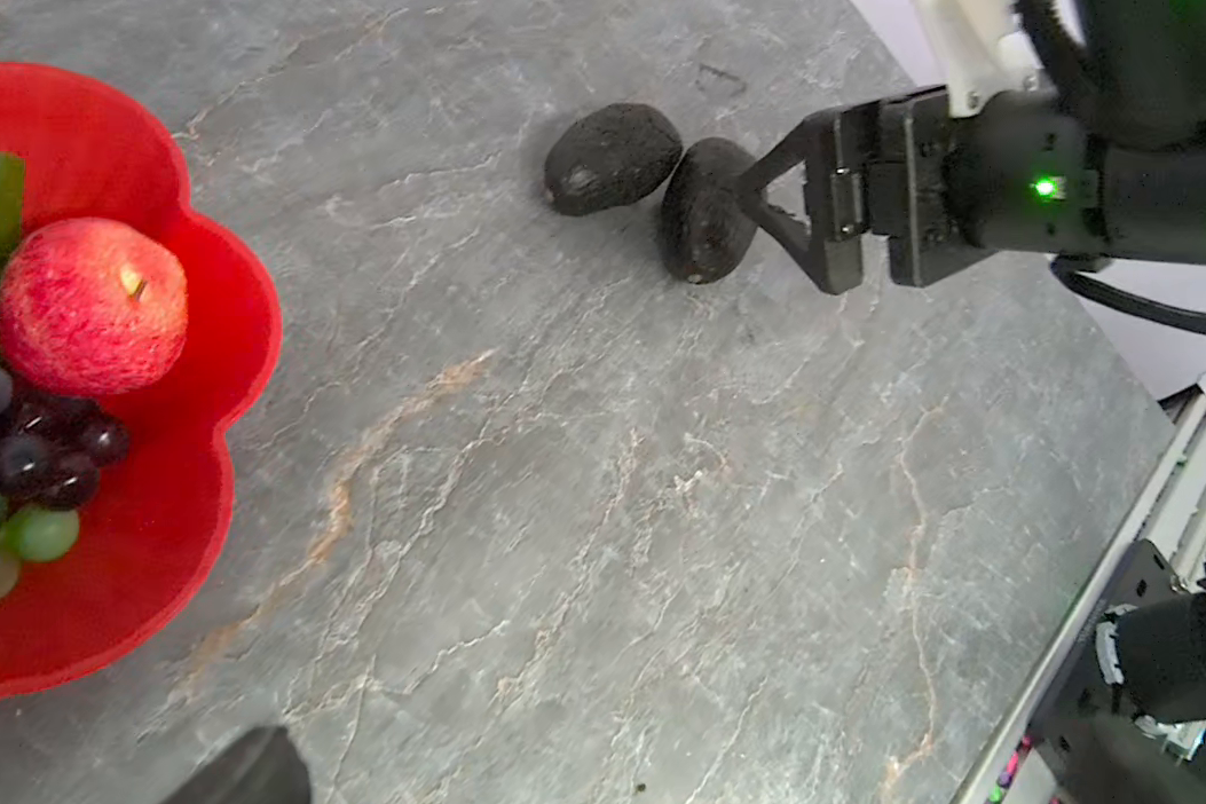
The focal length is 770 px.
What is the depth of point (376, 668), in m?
0.298
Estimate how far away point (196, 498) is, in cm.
25.8
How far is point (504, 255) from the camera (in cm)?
41.3
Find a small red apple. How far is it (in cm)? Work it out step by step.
Pixel: (87, 307)
Edges: (90, 218), (90, 395)
Span in pixels = 395 - 218 = 177 px
True span ≈ 5.6 cm
Depth = focal length × true span / span in pixels = 770 × 5.6 / 177 = 24.4 cm
